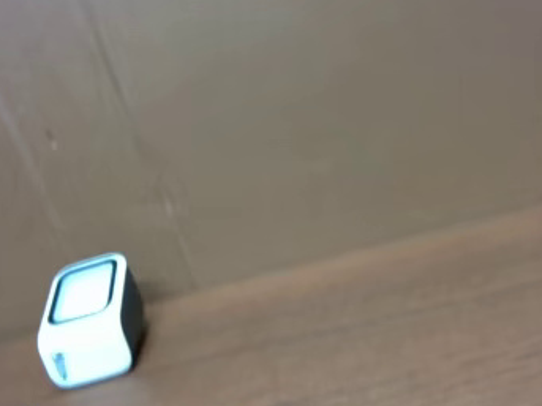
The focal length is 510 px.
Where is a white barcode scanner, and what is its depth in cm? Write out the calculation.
Position in the image: (94, 315)
Edge pixels: (39, 335), (142, 305)
Size in pixels = sqrt((142 - 39)^2 + (335 - 305)^2) = 107 px
Actual size: about 11.0 cm
Depth = focal length * actual size / size in pixels = 510 * 11.0 / 107 = 52.4 cm
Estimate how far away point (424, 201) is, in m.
0.625
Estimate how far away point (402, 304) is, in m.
0.499
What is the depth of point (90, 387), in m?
0.521
